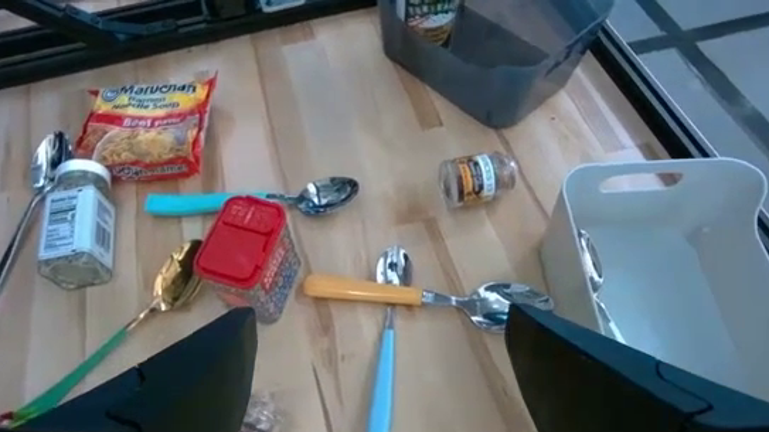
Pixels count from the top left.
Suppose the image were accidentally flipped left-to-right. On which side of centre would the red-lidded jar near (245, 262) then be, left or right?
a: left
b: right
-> b
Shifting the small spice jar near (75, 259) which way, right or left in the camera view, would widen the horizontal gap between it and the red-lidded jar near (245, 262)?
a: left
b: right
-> a
